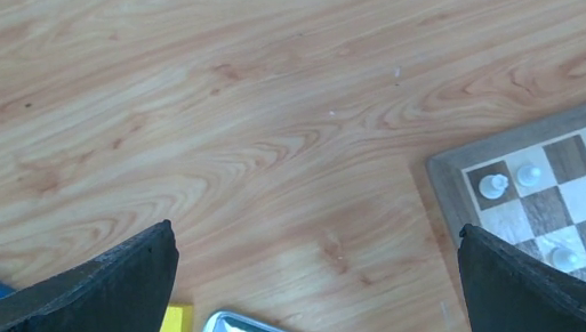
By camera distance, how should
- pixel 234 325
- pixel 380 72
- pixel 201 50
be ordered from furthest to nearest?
pixel 201 50 > pixel 380 72 > pixel 234 325

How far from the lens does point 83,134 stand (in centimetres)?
44.3

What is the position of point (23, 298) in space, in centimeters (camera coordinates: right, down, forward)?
(-4.9, 2.4, 9.2)

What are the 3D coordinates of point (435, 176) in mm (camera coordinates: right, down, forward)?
(108, 8, 367)

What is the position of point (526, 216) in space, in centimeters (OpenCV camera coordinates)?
(17.1, 3.7, 35.1)

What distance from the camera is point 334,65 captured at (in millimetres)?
421

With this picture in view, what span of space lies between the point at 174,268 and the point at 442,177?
0.263 metres

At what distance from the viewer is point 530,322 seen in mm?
96

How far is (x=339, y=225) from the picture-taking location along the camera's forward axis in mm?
395

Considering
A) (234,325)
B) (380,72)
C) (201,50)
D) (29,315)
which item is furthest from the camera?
(201,50)

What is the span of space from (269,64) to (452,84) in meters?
0.156

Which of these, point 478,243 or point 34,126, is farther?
point 34,126

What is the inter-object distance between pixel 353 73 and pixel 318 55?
0.035m

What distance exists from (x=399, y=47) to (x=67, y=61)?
29.6cm

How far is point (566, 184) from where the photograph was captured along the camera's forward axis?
1.152 ft

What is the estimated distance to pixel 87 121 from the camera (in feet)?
1.458

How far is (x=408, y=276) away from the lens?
38.0 cm

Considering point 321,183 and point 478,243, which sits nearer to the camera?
point 478,243

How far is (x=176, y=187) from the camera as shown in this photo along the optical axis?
421 millimetres

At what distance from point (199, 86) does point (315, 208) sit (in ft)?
0.485

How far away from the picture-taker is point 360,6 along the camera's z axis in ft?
1.405

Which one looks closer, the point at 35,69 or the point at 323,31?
the point at 323,31
